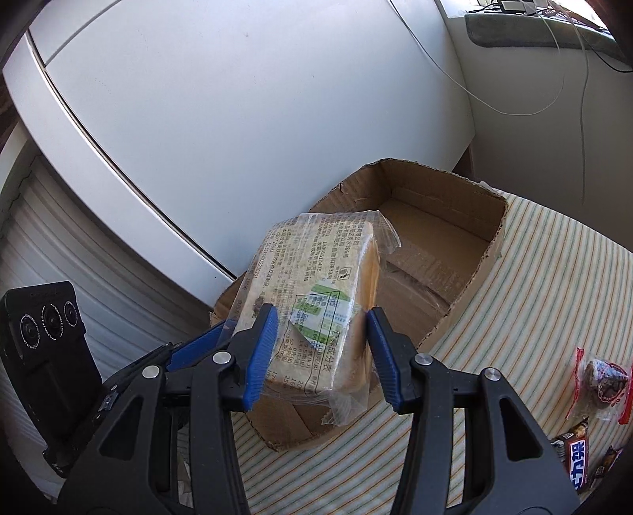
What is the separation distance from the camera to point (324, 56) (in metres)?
0.21

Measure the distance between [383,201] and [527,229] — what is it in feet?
0.58

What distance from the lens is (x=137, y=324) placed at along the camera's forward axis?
0.31m

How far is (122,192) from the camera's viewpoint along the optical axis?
153 millimetres

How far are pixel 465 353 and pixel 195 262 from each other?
0.832ft

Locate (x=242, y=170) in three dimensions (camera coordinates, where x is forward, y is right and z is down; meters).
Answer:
(0.220, -0.073, -0.077)

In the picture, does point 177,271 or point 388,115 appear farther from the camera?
point 388,115

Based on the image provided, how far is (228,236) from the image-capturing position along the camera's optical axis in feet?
0.77

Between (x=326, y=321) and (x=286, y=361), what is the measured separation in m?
0.03

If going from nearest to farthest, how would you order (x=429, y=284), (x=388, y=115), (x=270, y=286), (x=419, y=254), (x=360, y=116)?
(x=270, y=286) → (x=429, y=284) → (x=419, y=254) → (x=360, y=116) → (x=388, y=115)

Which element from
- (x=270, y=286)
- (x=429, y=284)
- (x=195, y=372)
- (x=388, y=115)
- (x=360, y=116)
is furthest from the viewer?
(x=388, y=115)

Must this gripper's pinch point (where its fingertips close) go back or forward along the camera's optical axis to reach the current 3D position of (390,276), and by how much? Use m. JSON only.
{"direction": "forward", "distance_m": 0.102}

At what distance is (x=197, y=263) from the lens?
0.717 feet

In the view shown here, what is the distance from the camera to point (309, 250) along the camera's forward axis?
0.428ft

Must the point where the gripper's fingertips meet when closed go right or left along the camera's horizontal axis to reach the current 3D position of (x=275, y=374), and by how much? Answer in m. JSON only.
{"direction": "left", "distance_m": 0.020}

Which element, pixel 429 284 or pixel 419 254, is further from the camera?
pixel 419 254

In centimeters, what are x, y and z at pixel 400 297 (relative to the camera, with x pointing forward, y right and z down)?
(21.3, 7.6, 4.3)

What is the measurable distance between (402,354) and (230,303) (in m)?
0.21

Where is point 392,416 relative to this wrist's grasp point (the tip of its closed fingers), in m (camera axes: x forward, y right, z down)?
(0.023, 0.057, 0.093)

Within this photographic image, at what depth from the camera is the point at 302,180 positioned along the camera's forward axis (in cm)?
26.3

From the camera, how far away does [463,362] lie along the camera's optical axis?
151 millimetres

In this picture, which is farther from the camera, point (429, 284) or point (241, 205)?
point (241, 205)

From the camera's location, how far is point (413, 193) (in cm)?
25.8

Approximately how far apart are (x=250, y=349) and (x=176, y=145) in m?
0.19

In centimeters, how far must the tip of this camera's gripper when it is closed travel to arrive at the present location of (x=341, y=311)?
3.0

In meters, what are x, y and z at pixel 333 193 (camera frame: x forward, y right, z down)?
(0.265, 0.017, -0.062)

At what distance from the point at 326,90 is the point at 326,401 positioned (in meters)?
0.29
